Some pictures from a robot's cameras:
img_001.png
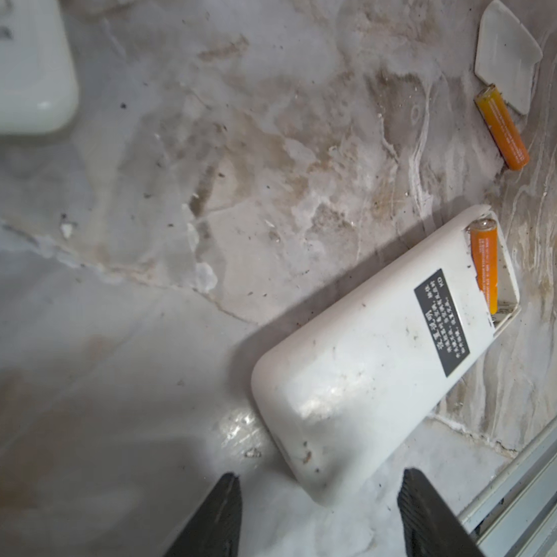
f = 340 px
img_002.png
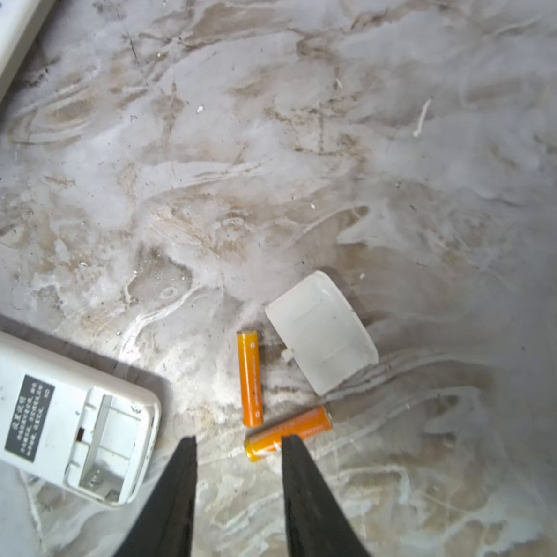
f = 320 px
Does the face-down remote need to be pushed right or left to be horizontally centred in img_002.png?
right
